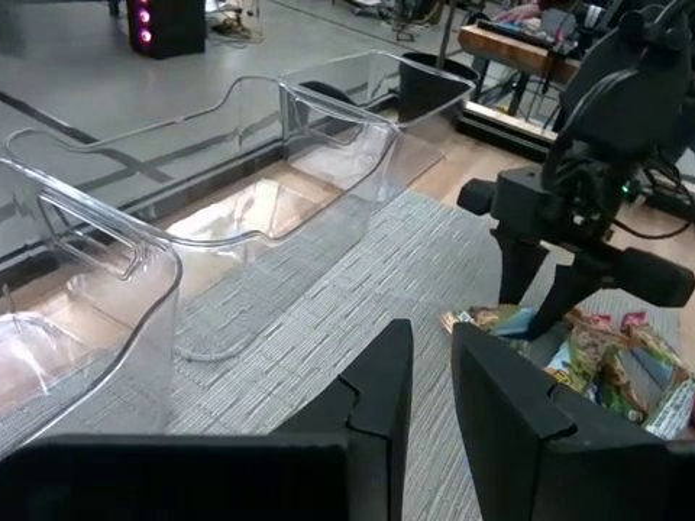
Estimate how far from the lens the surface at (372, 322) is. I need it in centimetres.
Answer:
Close to 37.4 cm.
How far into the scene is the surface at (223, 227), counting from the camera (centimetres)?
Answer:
Depth: 44.4 cm.
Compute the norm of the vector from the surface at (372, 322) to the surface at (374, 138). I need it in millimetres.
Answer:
Looks like 190 mm.
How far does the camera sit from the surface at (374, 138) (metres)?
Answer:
The depth is 0.460 m.
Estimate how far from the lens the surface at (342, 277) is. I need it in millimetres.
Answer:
Close to 415 mm.
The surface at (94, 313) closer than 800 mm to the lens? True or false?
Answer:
True.
